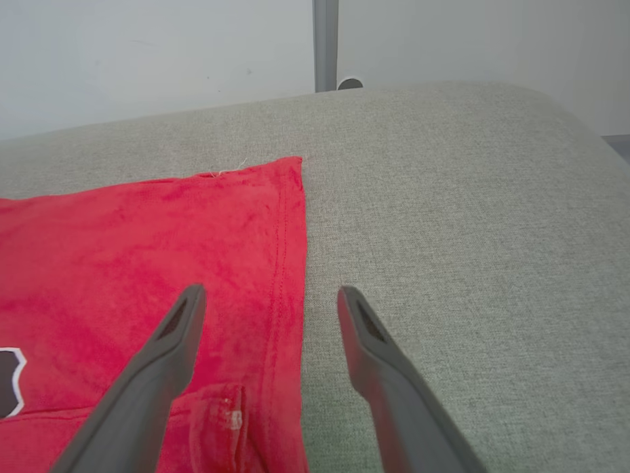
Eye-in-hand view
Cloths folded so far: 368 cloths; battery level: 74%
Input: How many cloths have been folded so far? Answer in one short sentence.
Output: So far, 368 cloths have been folded.
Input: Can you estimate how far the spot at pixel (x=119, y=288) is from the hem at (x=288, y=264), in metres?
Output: The distance from the hem at (x=288, y=264) to the spot at pixel (x=119, y=288) is 0.101 m.
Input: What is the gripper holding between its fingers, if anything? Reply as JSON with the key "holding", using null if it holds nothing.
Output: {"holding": null}
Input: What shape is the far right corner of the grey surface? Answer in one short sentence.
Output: The far right corner is rounded.
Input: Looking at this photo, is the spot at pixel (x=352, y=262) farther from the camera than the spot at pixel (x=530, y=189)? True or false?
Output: false
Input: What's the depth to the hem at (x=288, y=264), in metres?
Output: The hem at (x=288, y=264) sits 0.197 m from the camera.
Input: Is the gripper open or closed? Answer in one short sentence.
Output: The gripper is open.
